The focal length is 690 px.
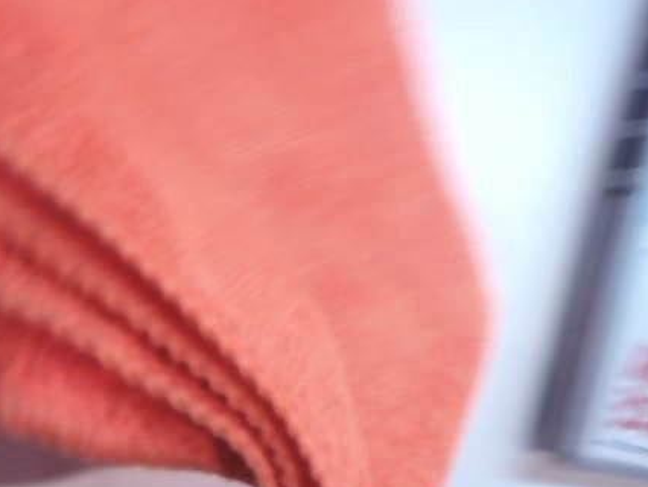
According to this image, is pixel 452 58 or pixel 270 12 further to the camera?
pixel 452 58

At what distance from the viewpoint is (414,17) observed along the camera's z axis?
21.7 cm

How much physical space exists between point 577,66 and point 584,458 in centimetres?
15.2

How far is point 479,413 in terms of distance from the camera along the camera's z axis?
0.249m

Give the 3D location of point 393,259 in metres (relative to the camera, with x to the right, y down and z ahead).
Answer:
(0.020, 0.005, 0.198)

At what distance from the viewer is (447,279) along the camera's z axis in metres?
0.217

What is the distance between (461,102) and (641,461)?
0.167 meters

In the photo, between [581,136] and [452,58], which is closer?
[452,58]

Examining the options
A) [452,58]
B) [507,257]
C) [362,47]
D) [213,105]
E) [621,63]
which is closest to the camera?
[213,105]

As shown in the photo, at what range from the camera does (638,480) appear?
310 millimetres

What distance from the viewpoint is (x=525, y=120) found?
0.250m

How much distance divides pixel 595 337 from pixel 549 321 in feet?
0.063

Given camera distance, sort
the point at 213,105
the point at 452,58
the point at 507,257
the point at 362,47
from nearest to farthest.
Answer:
the point at 213,105 → the point at 362,47 → the point at 452,58 → the point at 507,257

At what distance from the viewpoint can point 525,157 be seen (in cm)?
25.2

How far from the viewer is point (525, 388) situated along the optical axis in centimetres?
26.2

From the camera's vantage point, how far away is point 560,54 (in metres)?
0.258

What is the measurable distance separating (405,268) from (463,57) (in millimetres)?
80

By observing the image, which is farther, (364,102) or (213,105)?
(364,102)

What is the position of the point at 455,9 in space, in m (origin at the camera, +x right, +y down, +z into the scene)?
(0.044, -0.078, 0.226)

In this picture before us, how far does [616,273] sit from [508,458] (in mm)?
82

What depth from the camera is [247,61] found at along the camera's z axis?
0.167 m

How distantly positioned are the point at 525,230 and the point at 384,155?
83mm

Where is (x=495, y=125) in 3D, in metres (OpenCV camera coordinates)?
(0.061, -0.042, 0.242)
